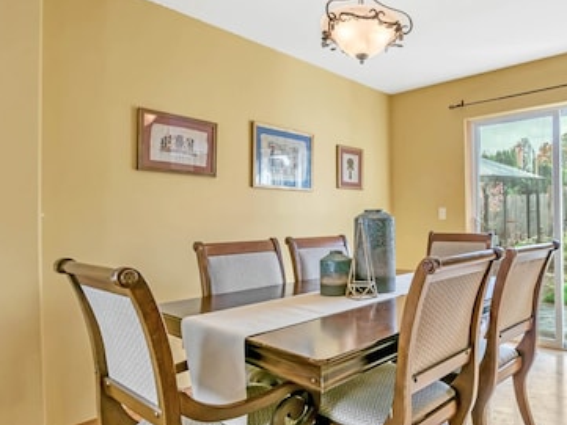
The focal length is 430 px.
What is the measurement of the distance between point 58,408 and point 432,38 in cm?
318

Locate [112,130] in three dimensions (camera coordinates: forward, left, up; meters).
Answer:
(2.63, 0.92, 0.46)

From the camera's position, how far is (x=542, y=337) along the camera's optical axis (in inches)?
130

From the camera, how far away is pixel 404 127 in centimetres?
427

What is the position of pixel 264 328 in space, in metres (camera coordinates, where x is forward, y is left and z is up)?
(1.52, 0.05, -0.40)

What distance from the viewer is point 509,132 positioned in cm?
355

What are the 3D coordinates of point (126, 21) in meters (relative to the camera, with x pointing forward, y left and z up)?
(2.68, 0.87, 1.11)

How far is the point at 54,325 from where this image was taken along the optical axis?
8.04ft

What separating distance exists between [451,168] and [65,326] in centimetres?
320

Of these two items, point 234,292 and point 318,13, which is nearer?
point 234,292

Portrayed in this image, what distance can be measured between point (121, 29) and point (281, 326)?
204 centimetres

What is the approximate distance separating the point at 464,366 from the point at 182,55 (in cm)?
247

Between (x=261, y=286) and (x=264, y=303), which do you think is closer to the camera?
(x=264, y=303)

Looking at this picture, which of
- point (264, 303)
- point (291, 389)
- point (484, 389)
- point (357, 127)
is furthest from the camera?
point (357, 127)

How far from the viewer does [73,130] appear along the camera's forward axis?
2501 mm

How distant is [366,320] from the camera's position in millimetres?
1555

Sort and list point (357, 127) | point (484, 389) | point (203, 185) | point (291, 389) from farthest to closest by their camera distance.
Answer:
point (357, 127) → point (203, 185) → point (484, 389) → point (291, 389)

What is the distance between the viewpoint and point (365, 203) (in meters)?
4.11

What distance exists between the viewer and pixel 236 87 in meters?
3.16

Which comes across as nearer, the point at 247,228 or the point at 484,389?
the point at 484,389

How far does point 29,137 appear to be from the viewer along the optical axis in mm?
2159

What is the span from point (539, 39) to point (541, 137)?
860 millimetres

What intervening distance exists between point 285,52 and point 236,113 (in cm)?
70
